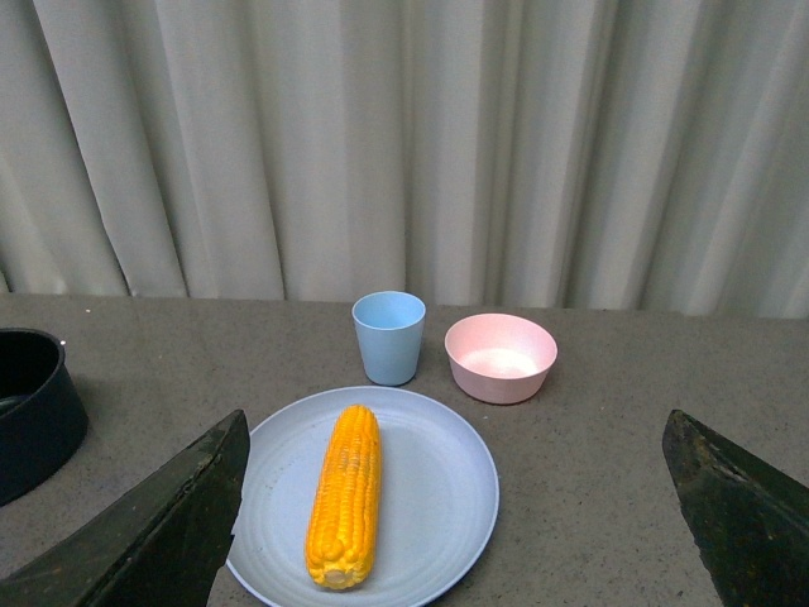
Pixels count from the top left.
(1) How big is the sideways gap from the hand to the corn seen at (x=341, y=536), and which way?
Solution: Left: 2.0 inches
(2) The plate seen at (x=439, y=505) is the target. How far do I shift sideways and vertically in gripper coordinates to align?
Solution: Right: 0.8 inches; down: 10.9 inches
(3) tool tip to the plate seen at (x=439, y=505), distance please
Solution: 13.5 inches
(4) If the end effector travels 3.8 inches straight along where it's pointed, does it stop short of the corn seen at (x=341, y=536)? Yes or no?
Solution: Yes
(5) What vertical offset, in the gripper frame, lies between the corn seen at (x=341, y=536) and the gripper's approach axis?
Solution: Down: 9.1 inches
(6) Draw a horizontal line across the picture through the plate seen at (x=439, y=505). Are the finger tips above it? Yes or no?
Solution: Yes
